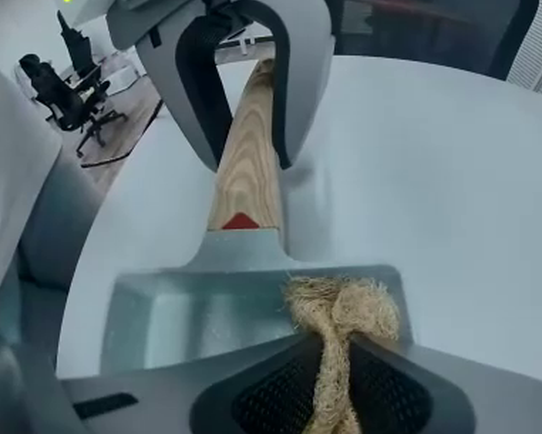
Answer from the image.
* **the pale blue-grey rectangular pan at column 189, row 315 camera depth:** 0.13 m.
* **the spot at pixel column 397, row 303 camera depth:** 0.10 m.
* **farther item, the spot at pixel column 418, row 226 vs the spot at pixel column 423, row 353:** The spot at pixel column 418, row 226.
